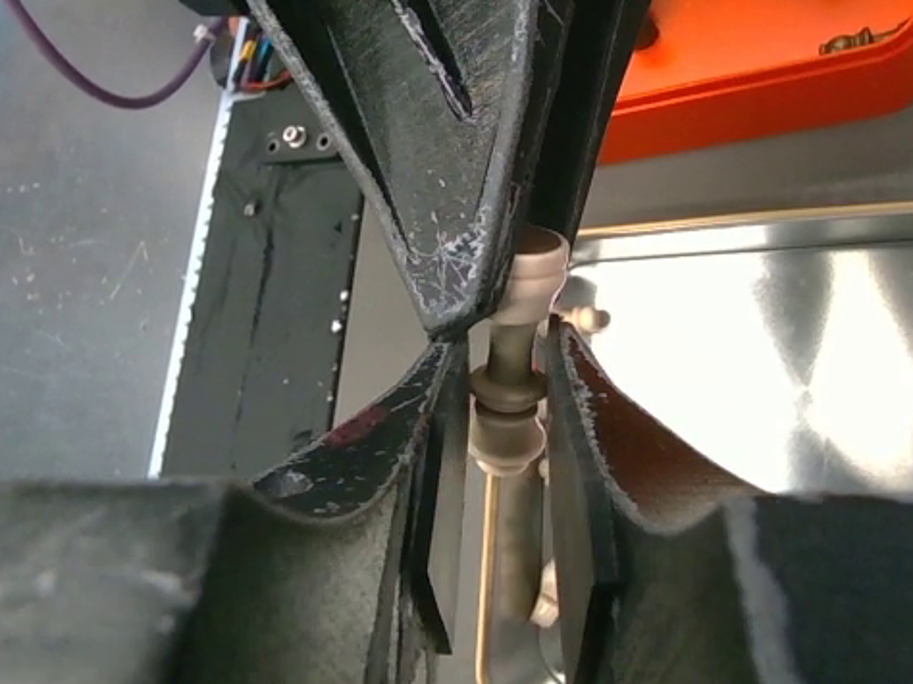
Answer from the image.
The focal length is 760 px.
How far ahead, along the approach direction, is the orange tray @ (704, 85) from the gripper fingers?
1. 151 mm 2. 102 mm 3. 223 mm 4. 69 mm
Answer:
1.
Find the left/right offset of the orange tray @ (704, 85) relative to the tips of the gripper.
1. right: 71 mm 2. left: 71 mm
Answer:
1.
